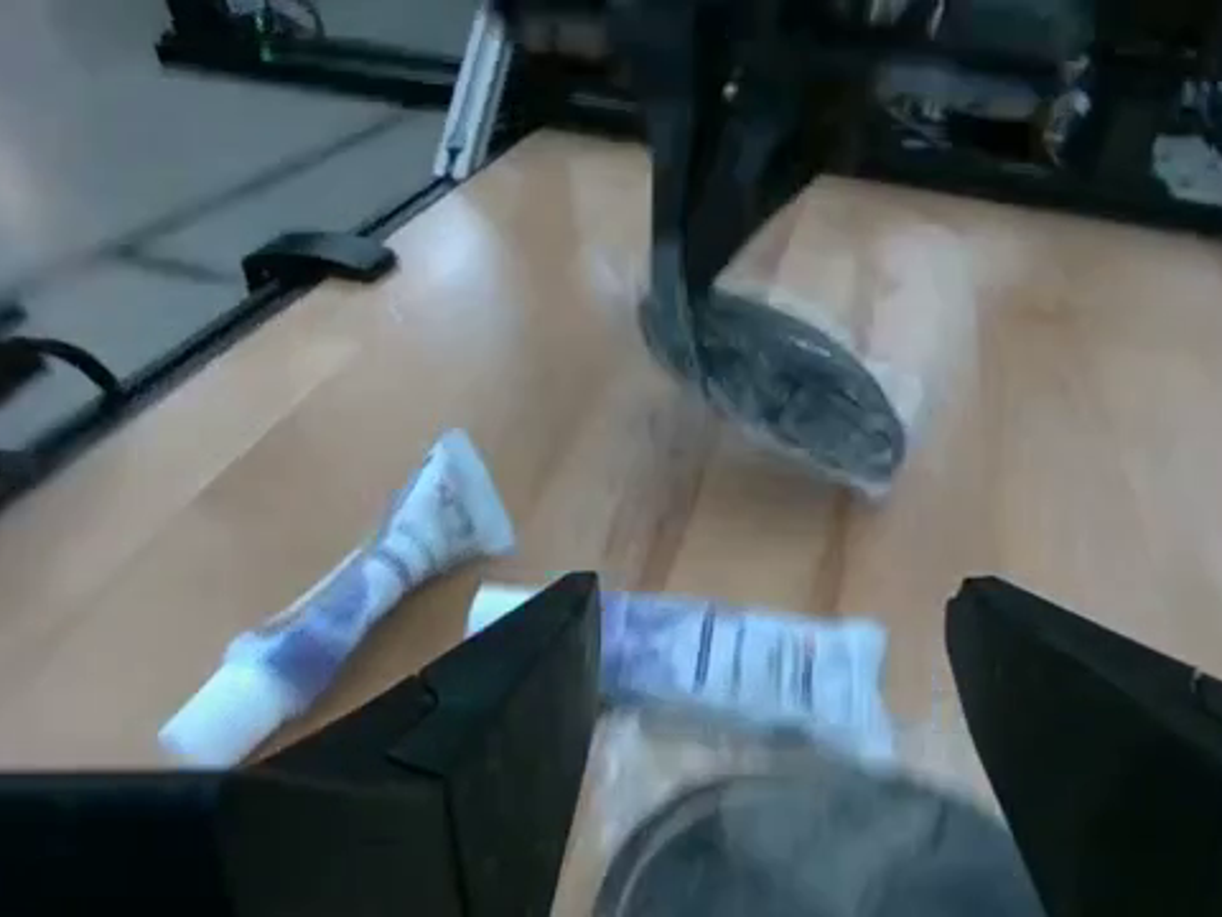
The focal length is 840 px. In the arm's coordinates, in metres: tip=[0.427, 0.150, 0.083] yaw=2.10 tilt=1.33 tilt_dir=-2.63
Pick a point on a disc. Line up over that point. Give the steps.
Disc: pixel (793, 385)
Where the gripper would land: (721, 900)
Error right in the image: about 0.021 m
Error up in the image: about 0.135 m
Image right, in the arm's axes = (cos(yaw), sin(yaw)) = (cos(2.10), sin(2.10)) = (-0.505, 0.863)
Image up, in the arm's axes = (-sin(yaw), cos(yaw)) = (-0.863, -0.505)
Move = error right * image right + error up * image up = 0.021 * (-0.505, 0.863) + 0.135 * (-0.863, -0.505) = (-0.127, -0.050) m
New position = tip + move = (0.427, 0.150) + (-0.127, -0.050) = (0.300, 0.100) m
Distance to move = sqrt((-0.127)^2 + (-0.050)^2) = 0.136 m
Lined up to begin with (within 0.02 m)? 0.136 >= 0.02, so no
